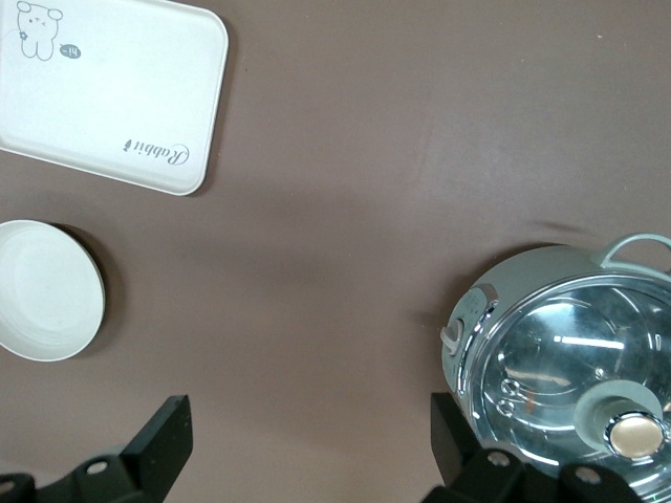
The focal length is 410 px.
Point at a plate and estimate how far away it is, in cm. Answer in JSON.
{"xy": [52, 290], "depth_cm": 56.2}
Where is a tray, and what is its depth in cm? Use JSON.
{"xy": [110, 83], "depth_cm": 50.4}
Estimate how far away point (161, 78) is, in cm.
49.5
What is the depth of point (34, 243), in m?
0.55
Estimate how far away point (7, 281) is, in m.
0.57
